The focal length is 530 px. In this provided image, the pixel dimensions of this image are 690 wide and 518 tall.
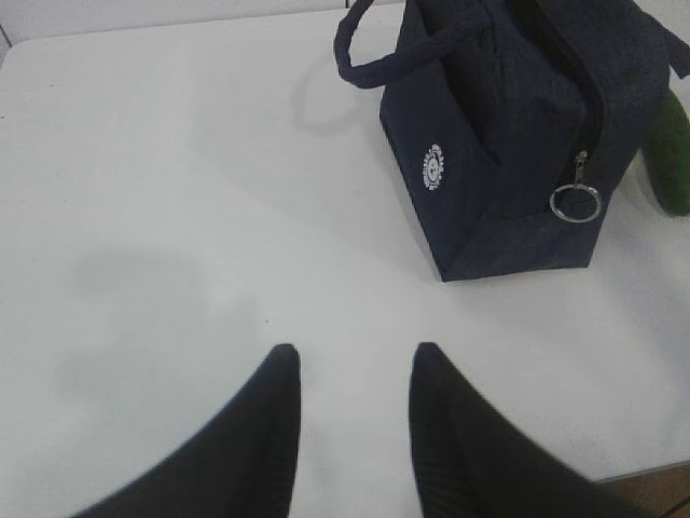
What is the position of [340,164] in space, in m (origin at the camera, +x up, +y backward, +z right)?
(0.069, -0.476, -0.004)

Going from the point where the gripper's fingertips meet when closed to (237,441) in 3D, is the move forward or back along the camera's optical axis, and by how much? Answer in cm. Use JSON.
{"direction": "back", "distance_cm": 4.2}

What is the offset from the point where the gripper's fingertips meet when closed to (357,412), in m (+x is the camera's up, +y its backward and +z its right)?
(-0.077, -0.219, 0.006)

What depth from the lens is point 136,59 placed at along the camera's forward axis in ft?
1.860

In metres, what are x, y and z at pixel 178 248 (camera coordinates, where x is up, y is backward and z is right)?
(-0.005, -0.417, -0.130)

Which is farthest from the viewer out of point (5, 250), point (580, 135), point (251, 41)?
point (251, 41)

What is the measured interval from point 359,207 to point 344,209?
0.042ft

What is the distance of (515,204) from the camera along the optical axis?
1.080 feet

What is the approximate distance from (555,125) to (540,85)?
2.3 centimetres

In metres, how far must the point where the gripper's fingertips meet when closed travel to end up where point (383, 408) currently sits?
0.234

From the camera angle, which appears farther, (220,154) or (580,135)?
(220,154)

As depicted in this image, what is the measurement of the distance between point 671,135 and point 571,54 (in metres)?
0.211

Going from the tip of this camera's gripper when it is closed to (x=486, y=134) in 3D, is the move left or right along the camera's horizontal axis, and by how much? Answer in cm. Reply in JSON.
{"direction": "right", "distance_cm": 8.1}

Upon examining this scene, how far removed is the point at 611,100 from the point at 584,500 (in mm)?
274

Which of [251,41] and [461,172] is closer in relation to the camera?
[461,172]

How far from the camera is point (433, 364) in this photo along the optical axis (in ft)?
0.345

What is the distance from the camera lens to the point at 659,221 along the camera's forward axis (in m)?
0.438

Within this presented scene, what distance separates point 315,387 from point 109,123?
0.330 m

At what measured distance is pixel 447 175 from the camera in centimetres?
36.7

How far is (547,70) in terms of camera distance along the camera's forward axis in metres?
0.294

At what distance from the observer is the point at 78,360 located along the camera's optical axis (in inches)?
14.13

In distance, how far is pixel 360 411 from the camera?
1.116ft

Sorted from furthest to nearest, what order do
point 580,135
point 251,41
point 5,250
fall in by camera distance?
1. point 251,41
2. point 5,250
3. point 580,135

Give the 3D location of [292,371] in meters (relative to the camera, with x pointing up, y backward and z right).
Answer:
(-0.026, -0.105, -0.010)

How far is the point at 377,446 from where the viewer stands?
0.327 metres

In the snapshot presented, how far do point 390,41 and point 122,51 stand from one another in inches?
11.50
